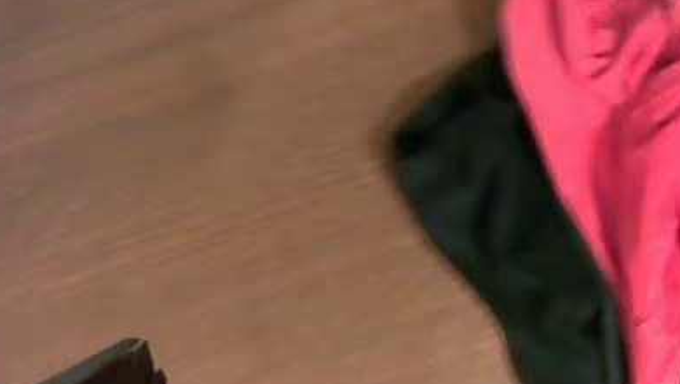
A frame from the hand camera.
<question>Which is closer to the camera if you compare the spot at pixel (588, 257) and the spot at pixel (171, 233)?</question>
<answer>spot at pixel (588, 257)</answer>
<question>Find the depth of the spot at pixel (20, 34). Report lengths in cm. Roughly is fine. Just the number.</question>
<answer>41</answer>
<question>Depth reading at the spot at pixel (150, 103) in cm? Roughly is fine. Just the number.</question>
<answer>39</answer>
